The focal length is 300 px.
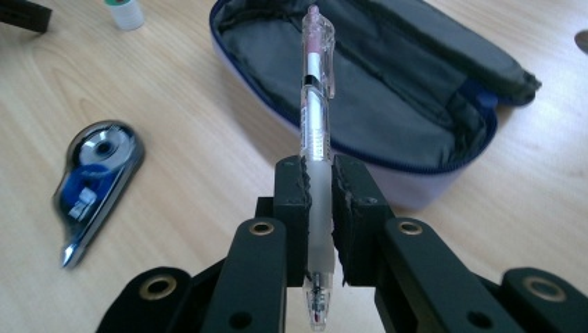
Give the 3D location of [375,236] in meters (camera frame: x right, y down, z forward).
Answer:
(0.021, 0.018, 0.077)

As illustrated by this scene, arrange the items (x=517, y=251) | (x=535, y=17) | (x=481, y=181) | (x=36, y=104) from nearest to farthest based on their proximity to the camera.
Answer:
(x=517, y=251)
(x=481, y=181)
(x=36, y=104)
(x=535, y=17)

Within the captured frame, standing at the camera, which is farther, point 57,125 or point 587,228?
point 57,125

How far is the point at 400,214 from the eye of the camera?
20.2 centimetres

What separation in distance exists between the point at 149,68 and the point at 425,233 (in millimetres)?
269

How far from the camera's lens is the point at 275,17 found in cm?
27.9

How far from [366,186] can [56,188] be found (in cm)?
22.3

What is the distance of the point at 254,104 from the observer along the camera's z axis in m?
0.24

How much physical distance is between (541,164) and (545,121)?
4.5 centimetres

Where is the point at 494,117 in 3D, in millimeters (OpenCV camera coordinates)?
(132, -33, 195)

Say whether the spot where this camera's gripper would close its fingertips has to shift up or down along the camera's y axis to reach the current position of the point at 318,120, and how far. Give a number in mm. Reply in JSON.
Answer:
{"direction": "up", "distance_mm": 26}

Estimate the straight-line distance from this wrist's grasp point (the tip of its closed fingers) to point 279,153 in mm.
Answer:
114

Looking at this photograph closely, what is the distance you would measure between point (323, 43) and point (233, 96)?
111mm

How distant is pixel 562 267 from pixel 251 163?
21.1cm

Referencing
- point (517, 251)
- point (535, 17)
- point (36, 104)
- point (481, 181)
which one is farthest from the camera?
point (535, 17)

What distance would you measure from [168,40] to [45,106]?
4.55 inches

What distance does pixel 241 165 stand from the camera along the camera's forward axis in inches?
8.57

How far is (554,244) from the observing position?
0.19 meters

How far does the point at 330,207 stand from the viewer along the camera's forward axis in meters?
0.10

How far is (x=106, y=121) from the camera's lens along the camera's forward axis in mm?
215

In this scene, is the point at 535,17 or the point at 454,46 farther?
the point at 535,17

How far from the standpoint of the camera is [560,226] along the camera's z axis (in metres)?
0.20

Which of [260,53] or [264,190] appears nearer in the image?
[264,190]

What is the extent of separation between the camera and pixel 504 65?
225 millimetres

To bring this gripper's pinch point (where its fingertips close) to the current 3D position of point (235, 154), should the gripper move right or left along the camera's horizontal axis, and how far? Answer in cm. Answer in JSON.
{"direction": "left", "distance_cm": 5.1}

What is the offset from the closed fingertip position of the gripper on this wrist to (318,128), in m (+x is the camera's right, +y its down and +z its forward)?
(0.001, -0.023, 0.000)

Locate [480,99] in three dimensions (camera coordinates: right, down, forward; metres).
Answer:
(0.128, -0.046, 0.204)
